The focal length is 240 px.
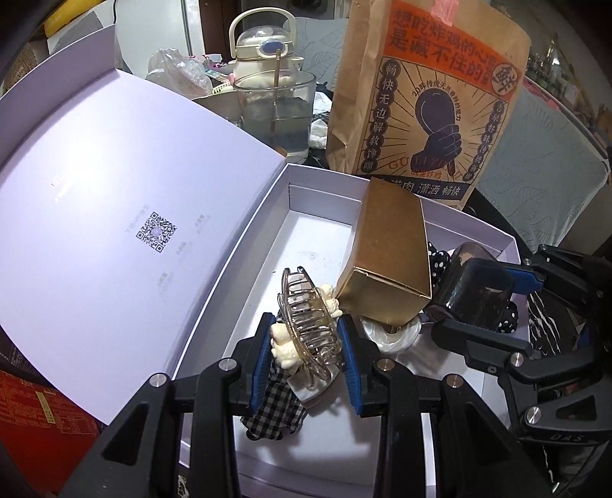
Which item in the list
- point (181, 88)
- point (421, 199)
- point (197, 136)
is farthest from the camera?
point (181, 88)

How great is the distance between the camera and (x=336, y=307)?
118mm

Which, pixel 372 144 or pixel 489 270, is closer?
pixel 489 270

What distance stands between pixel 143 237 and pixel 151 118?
99mm

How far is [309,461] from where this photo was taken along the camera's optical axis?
0.382ft

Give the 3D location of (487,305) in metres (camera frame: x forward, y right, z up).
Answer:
(0.094, 0.095, -0.024)

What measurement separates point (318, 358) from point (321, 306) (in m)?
0.03

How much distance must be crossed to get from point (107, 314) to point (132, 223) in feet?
0.17

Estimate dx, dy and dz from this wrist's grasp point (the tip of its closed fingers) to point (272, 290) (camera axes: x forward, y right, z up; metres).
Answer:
(0.053, -0.026, 0.010)

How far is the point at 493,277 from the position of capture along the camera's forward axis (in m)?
0.10

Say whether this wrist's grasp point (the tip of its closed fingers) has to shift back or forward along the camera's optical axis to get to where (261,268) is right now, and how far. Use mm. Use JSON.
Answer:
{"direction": "forward", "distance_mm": 61}

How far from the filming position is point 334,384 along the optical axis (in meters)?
0.15

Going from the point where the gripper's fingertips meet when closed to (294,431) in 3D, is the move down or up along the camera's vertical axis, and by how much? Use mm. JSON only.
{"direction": "down", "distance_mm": 80}

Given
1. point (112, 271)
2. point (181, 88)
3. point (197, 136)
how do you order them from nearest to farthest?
point (112, 271) < point (197, 136) < point (181, 88)

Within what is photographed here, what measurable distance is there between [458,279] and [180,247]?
14.9 centimetres

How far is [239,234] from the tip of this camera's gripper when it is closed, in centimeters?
6.6

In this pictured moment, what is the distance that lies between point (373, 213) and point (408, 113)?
0.09m

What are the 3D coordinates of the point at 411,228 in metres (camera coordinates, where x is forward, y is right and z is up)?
(0.134, 0.066, 0.019)

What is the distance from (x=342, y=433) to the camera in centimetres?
12.8

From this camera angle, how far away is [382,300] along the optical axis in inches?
4.40

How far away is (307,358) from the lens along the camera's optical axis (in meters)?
0.10

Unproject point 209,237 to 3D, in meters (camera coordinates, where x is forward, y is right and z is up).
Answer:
(0.130, -0.057, 0.013)

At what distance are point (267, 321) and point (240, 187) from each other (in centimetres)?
9.4

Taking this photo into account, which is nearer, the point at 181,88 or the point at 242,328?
the point at 242,328

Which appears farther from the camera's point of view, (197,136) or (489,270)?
(197,136)

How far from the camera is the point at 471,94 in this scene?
4.52 inches

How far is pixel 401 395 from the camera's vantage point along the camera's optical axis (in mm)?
61
